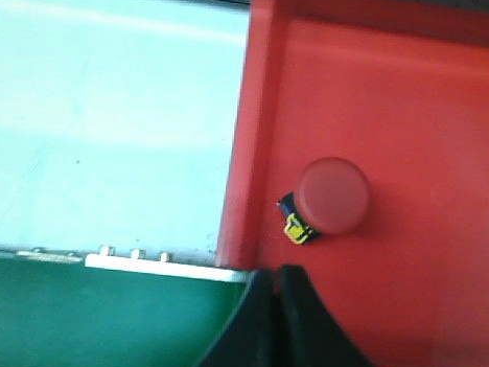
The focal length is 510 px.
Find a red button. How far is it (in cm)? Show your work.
Location: (333, 193)
Edges: (294, 196), (370, 196)
Span in pixels = 370 − 294 = 76 px
Actual span ≈ 3.8 cm
Depth = focal length × actual span ÷ span in pixels = 510 × 3.8 ÷ 76 = 25.5 cm
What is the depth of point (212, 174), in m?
0.32
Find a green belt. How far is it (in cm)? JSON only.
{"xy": [71, 348], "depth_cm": 23.6}
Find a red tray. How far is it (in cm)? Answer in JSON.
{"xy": [488, 275], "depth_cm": 32.2}
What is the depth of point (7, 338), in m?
0.23
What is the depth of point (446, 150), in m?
0.34
